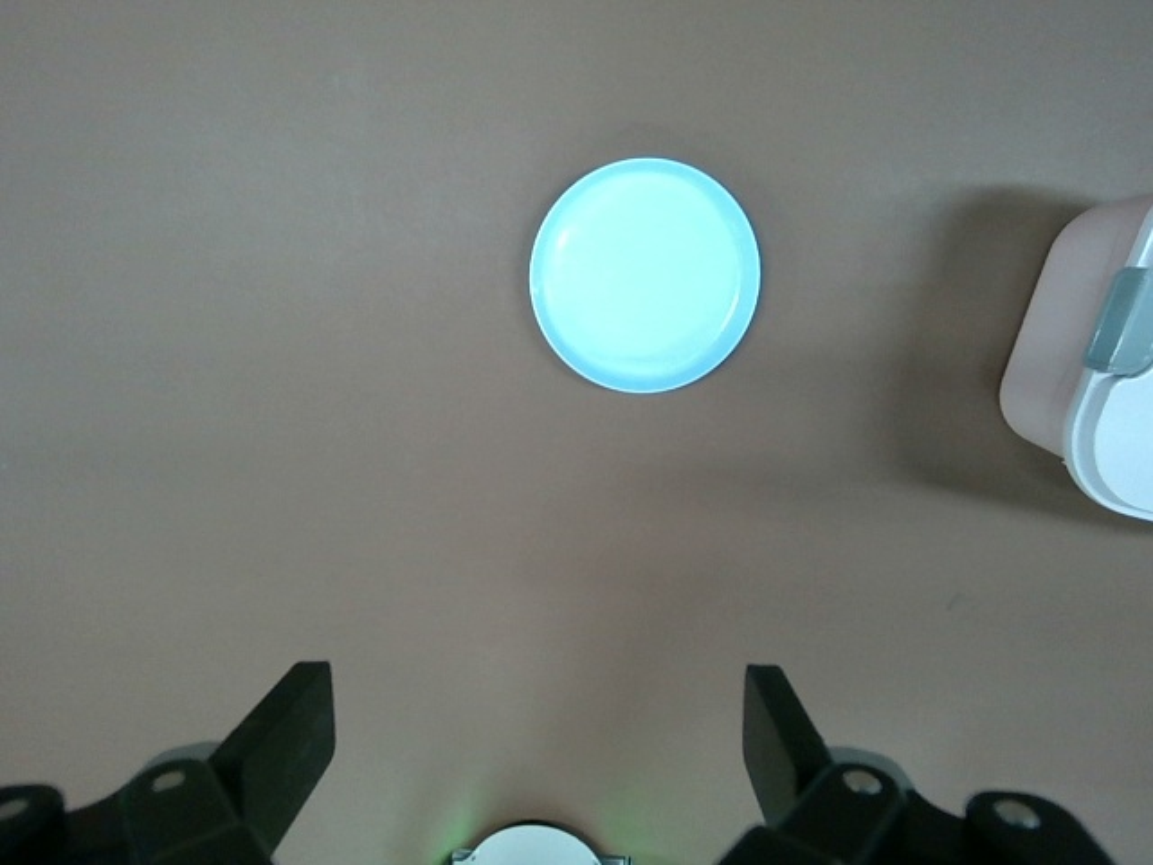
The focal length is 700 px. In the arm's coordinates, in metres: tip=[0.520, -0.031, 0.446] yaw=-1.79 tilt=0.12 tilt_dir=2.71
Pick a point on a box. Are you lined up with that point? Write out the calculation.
Box: pixel (1099, 363)
Where the gripper would land: (582, 406)
Error right in the picture ~ 0.332 m
Error up in the picture ~ 0.047 m
Picture right, in the arm's axes = (cos(yaw), sin(yaw)) = (cos(-1.79), sin(-1.79)) = (-0.217, -0.976)
Picture up, in the arm's axes = (-sin(yaw), cos(yaw)) = (0.976, -0.217)
Move = error right * picture right + error up * picture up = 0.332 * (-0.217, -0.976) + 0.047 * (0.976, -0.217) = (-0.026, -0.334) m
Target = tip + move = (0.520, -0.031) + (-0.026, -0.334) = (0.494, -0.365) m
Length of the move = sqrt((-0.026)**2 + (-0.334)**2) = 0.335 m
Lined up (within 0.02 m)? 0.335 >= 0.02, so no
